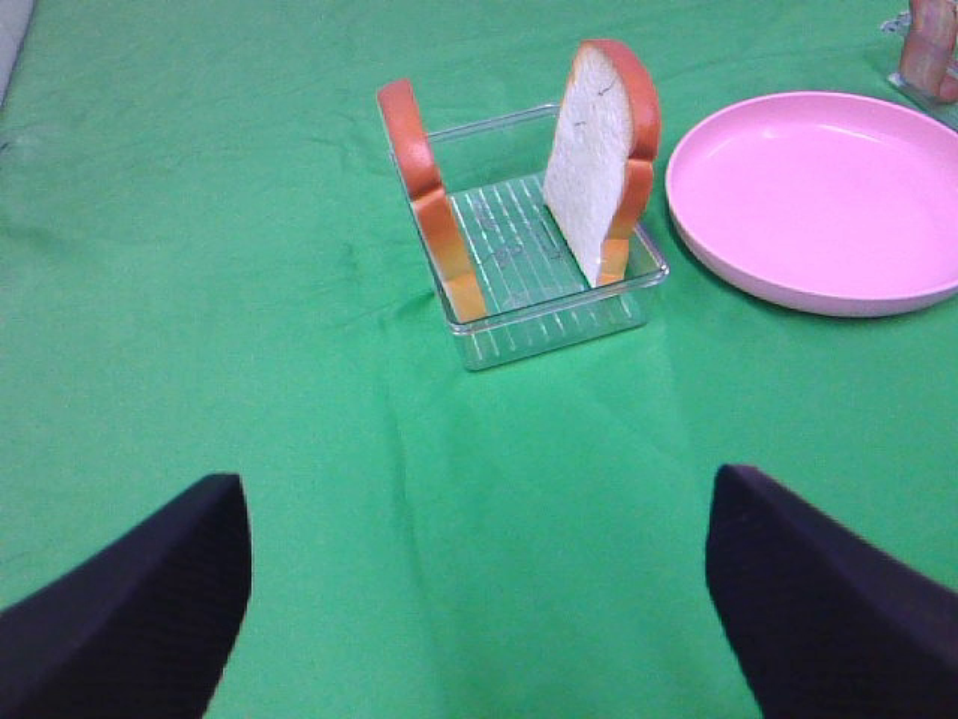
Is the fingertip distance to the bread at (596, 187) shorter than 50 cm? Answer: Yes
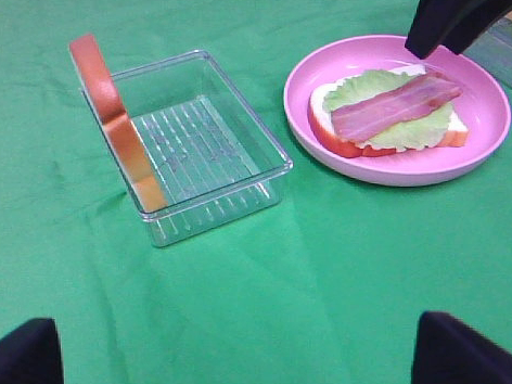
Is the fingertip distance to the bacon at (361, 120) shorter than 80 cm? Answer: Yes
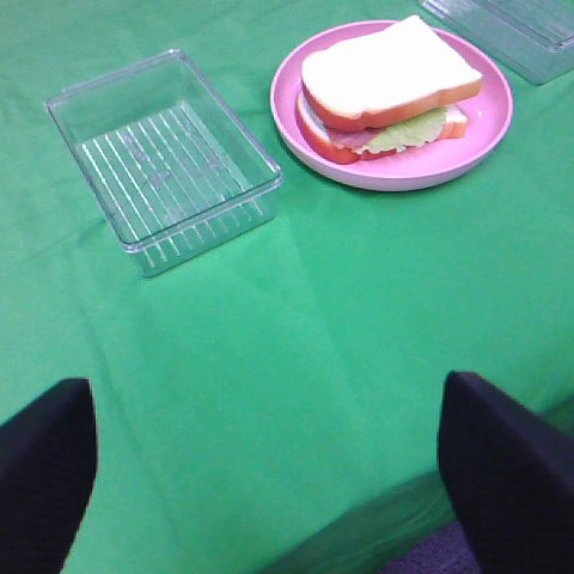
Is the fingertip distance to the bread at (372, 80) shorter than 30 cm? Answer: No
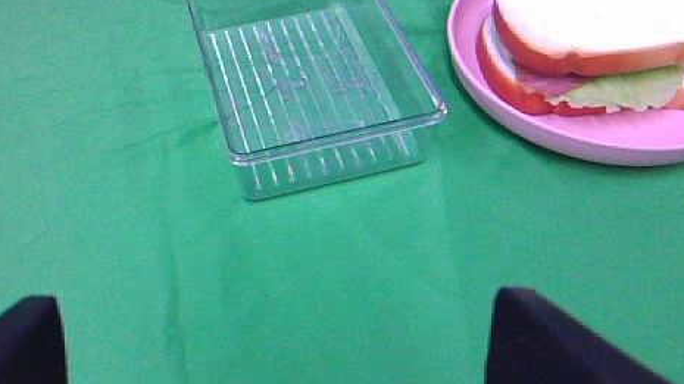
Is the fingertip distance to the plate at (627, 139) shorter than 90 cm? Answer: Yes
